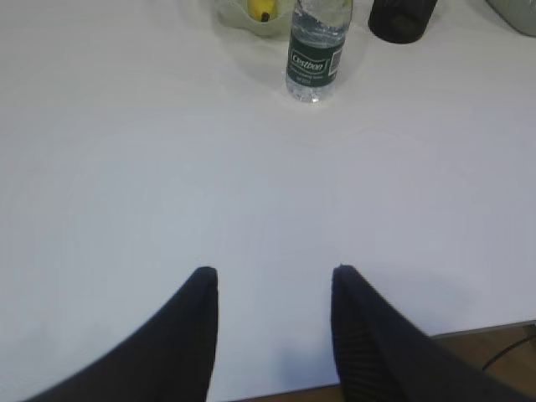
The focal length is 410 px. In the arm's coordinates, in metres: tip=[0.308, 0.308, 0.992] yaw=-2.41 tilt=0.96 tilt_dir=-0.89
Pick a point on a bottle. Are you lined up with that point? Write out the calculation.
Bottle: at (321, 21)
Going straight down, the gripper lands at: (248, 398)
Error right in the picture ~ 0.057 m
Error up in the picture ~ 0.322 m
Picture right, in the arm's axes = (cos(yaw), sin(yaw)) = (cos(-2.41), sin(-2.41)) = (-0.744, -0.668)
Picture up, in the arm's axes = (-sin(yaw), cos(yaw)) = (0.668, -0.744)
Move = error right * picture right + error up * picture up = 0.057 * (-0.744, -0.668) + 0.322 * (0.668, -0.744) = (0.173, -0.278) m
Target = tip + move = (0.308, 0.308) + (0.173, -0.278) = (0.481, 0.030) m
Distance to move = sqrt(0.173**2 + (-0.278)**2) = 0.327 m
Lined up (within 0.02 m)? 0.327 >= 0.02, so no
